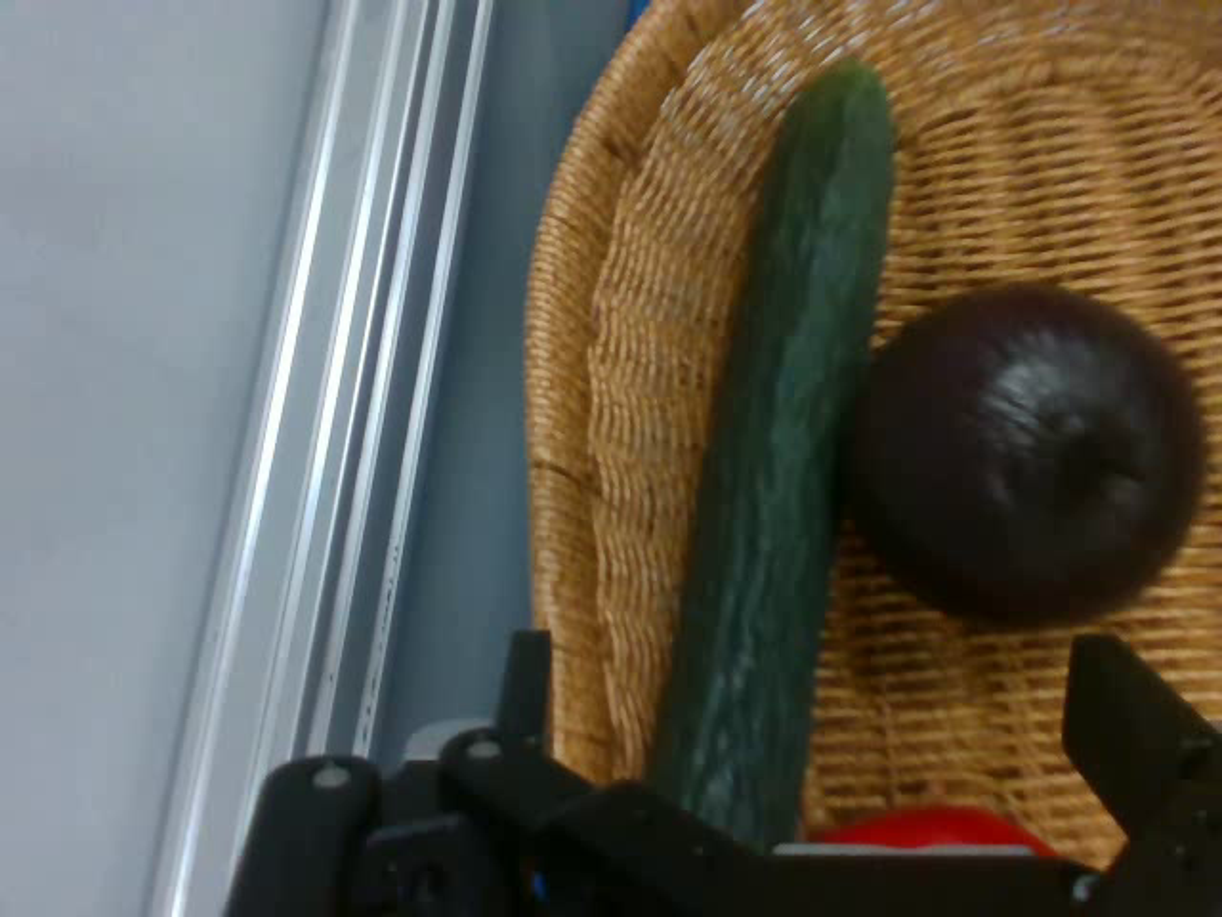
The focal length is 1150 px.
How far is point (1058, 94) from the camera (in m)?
0.340
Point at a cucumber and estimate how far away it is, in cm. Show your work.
Location: (783, 459)
Opposite edges: (711, 440), (837, 459)
Apparent size = sqrt((837 - 711)**2 + (459 - 440)**2) = 127 px
Actual size ~ 3.3 cm
Distance from the camera = focal length * actual size / apparent size = 1150 * 3.3 / 127 = 29.9 cm
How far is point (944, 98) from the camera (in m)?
0.353
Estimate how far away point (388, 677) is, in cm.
51.4
